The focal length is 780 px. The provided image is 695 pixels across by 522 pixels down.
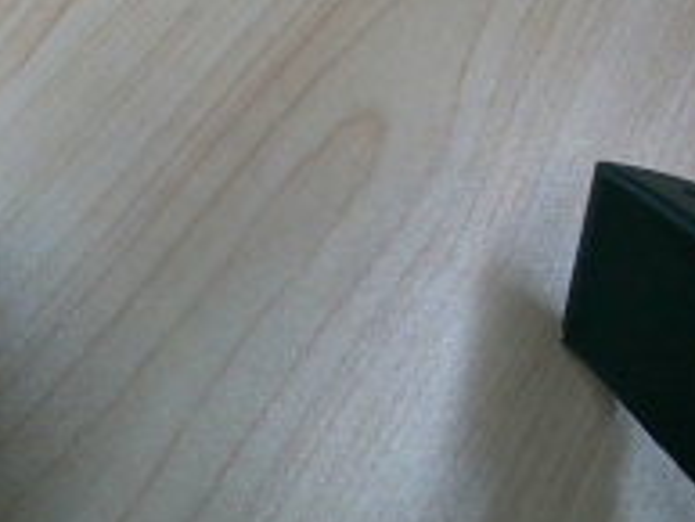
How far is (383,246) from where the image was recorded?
0.358ft

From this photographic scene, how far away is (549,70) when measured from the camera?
0.12 meters

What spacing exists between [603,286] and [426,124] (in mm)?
37

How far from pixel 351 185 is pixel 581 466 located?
4.5 centimetres

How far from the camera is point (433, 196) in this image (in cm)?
11.3

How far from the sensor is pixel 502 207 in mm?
115

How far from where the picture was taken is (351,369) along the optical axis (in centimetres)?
10.2

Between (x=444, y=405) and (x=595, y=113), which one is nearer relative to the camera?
(x=444, y=405)

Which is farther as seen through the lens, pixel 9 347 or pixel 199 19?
pixel 199 19

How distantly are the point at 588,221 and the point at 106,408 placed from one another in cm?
6.0

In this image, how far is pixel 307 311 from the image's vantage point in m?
0.10

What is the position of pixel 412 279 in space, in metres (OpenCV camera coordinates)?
(0.008, 0.002, 0.108)

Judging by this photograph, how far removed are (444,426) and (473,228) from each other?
0.03 meters

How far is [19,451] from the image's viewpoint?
0.09 metres

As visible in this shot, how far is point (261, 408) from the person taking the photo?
98 millimetres

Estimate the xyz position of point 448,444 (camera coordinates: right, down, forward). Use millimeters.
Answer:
(11, 22, 101)

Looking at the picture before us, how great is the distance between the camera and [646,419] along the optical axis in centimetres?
8.9

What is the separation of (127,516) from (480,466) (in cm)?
4.2

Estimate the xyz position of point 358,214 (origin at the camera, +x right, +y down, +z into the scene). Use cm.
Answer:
(0.1, -0.7, 11.0)

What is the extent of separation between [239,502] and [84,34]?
0.07 metres
